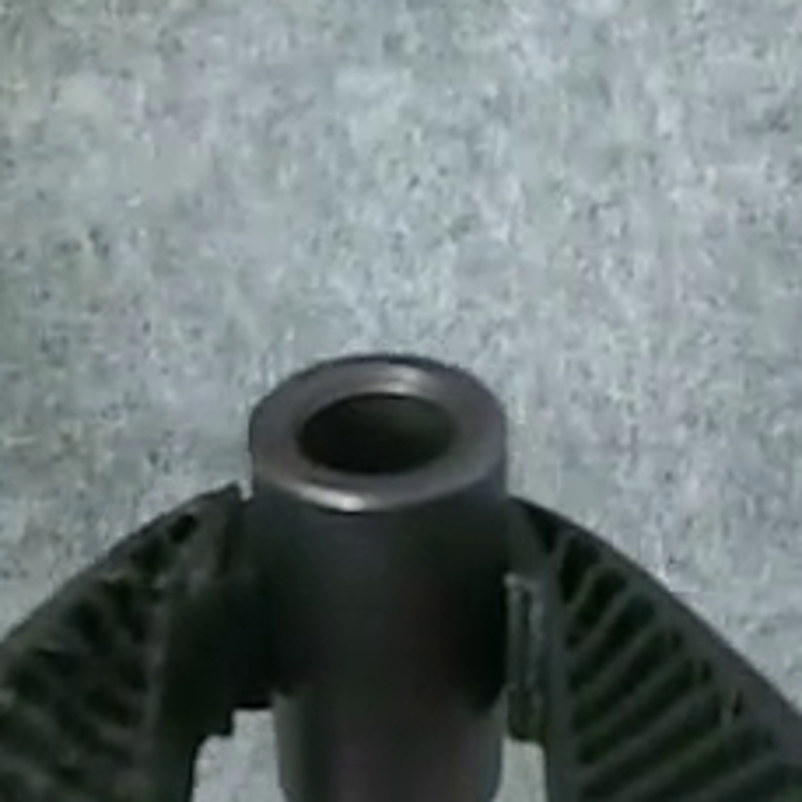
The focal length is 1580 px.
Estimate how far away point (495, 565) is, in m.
0.128
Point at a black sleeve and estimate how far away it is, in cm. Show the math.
Pixel: (379, 551)
Edges: (271, 604), (502, 604)
Size in the image = 502 - 271 = 231 px
Actual size ≈ 1.8 cm
Depth = focal length × actual size / size in the image = 1580 × 1.8 / 231 = 12.3 cm
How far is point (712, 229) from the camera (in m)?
0.290
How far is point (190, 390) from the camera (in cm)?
27.3
